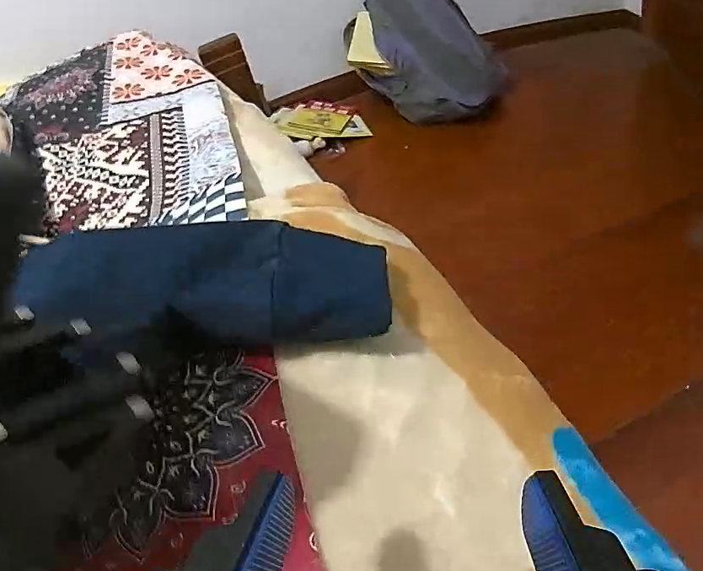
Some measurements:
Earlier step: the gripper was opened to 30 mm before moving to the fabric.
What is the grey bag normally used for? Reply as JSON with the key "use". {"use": "carrying and storing belongings"}
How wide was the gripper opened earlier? The gripper was opened to 30 mm.
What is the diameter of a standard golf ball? A standard golf ball is about 43 mm in diameter.
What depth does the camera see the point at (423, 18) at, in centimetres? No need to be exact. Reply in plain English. Looking through the camera, the point at (423, 18) is about 120 cm away.
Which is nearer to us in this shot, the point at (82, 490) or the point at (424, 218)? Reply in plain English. From the camera's viewpoint, the closer of the point at (82, 490) and the point at (424, 218) is the point at (82, 490).
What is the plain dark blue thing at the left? It looks like part of a dark blue piece of clothing, such as a sleeve or trouser leg.
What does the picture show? A gripper is over a bed with patterned covers and a dark blue piece of fabric, with a grey bag and some yellow and red items on the reddish-brown floor beyond.
